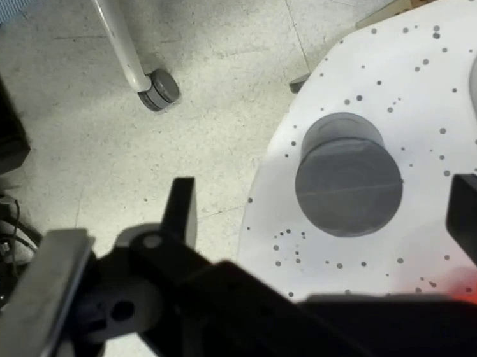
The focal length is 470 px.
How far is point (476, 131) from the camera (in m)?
0.23
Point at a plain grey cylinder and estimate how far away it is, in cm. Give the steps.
Position in the image: (349, 178)
Edge pixels: (297, 200), (389, 154)
Size in the image = sqrt((389 - 297)^2 + (200 - 154)^2) = 103 px
Real size: about 4.1 cm
Depth = focal length * real size / size in the image = 470 * 4.1 / 103 = 18.7 cm
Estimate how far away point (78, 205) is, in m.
0.94
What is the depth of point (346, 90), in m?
0.24
